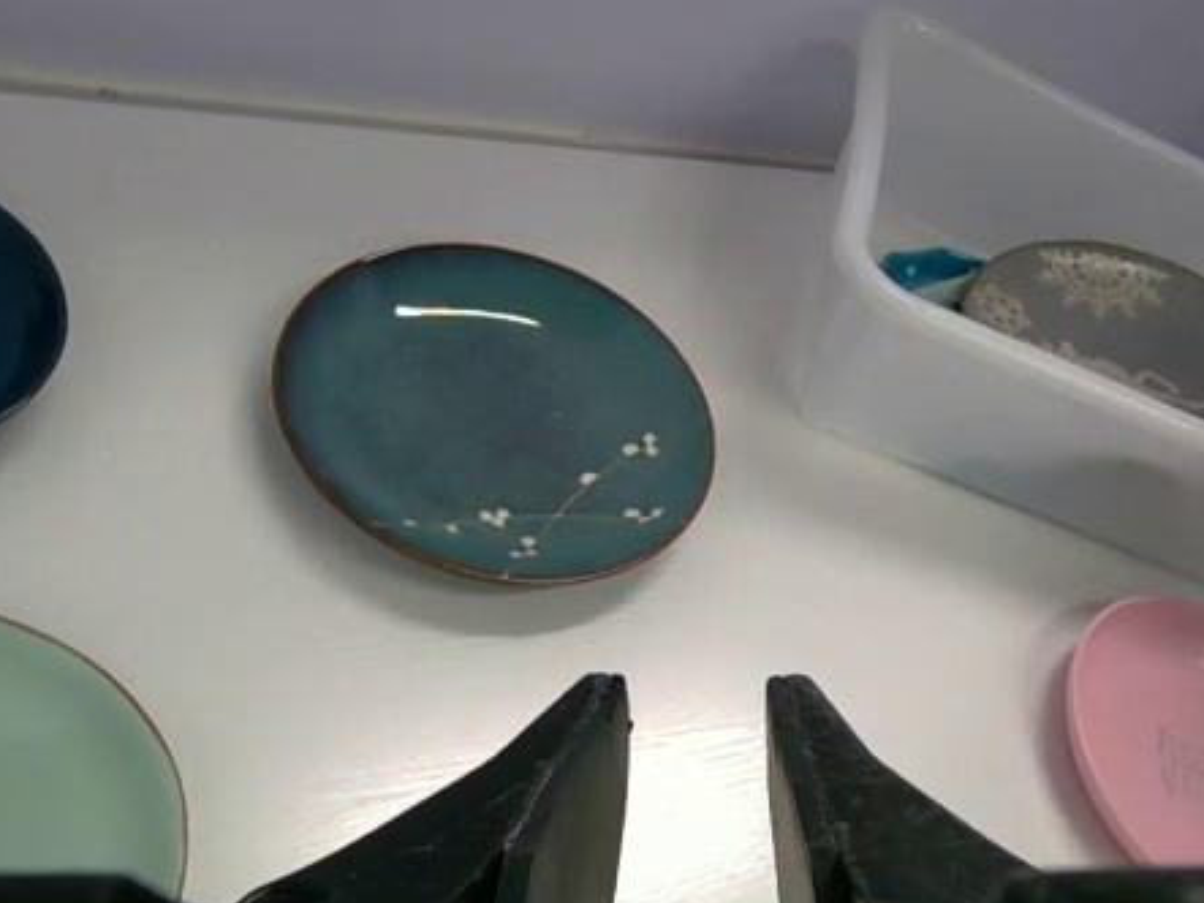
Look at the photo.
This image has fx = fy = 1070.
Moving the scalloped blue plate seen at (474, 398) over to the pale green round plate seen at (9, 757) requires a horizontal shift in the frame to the left.
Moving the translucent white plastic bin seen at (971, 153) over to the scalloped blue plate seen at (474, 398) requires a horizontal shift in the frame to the left.
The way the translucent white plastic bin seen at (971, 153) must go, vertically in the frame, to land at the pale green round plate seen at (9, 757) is down.
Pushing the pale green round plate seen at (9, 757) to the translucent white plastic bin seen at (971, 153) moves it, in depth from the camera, farther
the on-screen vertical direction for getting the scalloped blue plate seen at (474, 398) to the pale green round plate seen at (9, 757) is down
